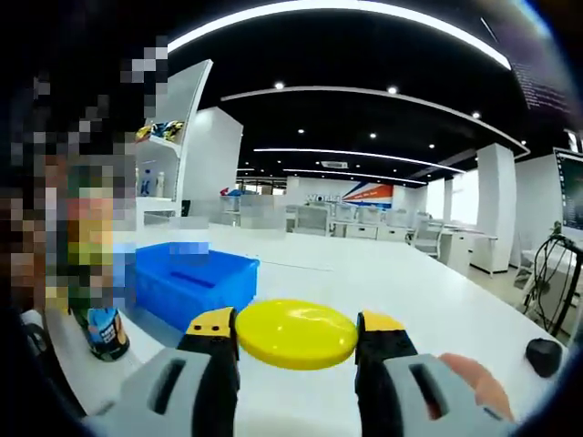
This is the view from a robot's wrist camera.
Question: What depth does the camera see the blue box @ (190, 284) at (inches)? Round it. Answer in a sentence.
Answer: The blue box @ (190, 284) sits 13 inches from the camera.

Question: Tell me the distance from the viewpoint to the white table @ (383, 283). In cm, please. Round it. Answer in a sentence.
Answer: Measured from the camera, the white table @ (383, 283) is 42 centimetres away.

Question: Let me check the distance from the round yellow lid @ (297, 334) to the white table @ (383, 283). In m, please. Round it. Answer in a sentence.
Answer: The real-world distance between the round yellow lid @ (297, 334) and the white table @ (383, 283) is approximately 0.41 metres.

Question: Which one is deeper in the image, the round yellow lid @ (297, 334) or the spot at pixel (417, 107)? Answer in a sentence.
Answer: Of the pair the spot at pixel (417, 107) and the round yellow lid @ (297, 334), the one farther out is the spot at pixel (417, 107).

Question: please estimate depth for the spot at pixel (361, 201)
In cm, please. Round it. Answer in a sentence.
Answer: In camera coordinates, the spot at pixel (361, 201) has a depth of 518 centimetres.

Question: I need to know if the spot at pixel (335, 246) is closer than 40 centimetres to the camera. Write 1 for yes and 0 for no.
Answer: 0

